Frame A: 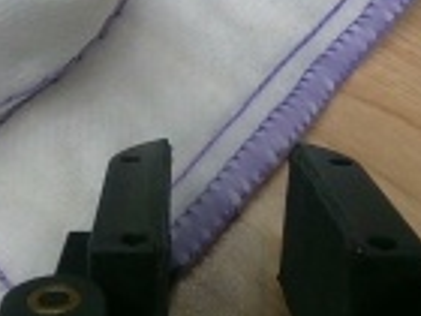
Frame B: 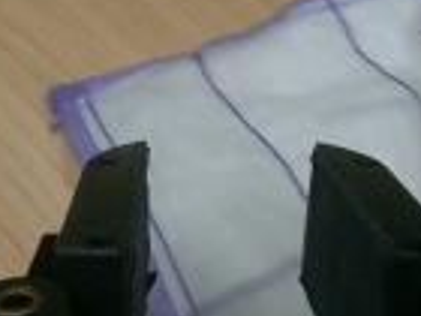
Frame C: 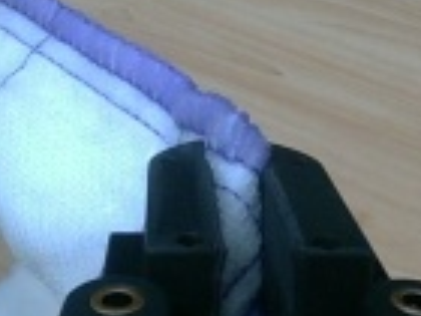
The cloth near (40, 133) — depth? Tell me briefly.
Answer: The depth is 11.2 cm.
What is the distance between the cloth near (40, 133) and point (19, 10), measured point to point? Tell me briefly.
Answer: About 3.2 cm apart.
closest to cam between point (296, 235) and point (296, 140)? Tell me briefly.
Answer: It's point (296, 235).
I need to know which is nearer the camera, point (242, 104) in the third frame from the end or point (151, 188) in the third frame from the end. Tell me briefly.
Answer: Point (151, 188) in the third frame from the end is nearer the lens.
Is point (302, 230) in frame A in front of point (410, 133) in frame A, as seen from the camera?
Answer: Yep.
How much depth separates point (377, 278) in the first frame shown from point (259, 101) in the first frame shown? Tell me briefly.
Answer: It's 5.7 cm deeper.
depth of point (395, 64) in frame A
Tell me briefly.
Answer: About 13.8 cm from the camera.
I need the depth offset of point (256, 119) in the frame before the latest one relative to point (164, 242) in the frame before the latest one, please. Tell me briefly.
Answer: It's 2.9 cm deeper.
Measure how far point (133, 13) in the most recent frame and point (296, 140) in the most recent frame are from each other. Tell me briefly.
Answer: The distance is about 13.1 cm.
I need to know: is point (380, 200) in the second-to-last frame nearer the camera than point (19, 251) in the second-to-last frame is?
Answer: Yep.
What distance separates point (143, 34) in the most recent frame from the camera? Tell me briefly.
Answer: Roughly 34.5 cm from the viewpoint.
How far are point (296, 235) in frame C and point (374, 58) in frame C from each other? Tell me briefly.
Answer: About 26.1 cm, straight-line.
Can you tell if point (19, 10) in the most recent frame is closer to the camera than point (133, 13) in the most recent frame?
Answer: Yep.
